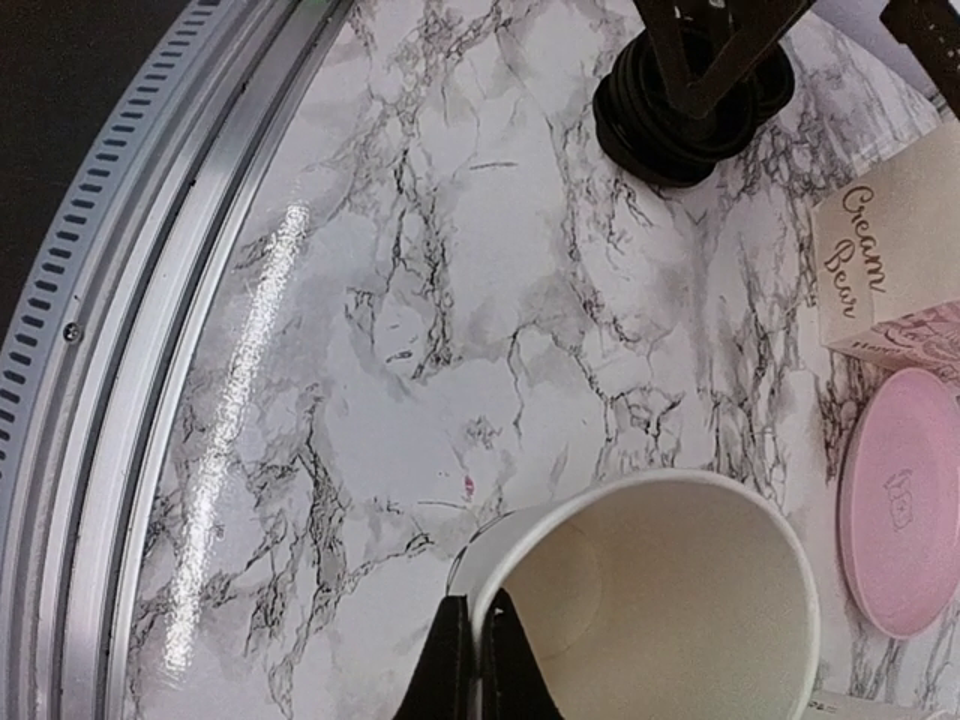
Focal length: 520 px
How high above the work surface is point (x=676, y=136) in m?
0.049 meters

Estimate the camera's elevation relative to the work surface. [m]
0.242 meters

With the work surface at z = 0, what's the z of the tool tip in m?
0.141 meters

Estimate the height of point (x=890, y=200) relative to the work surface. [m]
0.080 meters

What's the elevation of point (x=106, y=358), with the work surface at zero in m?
0.000 meters

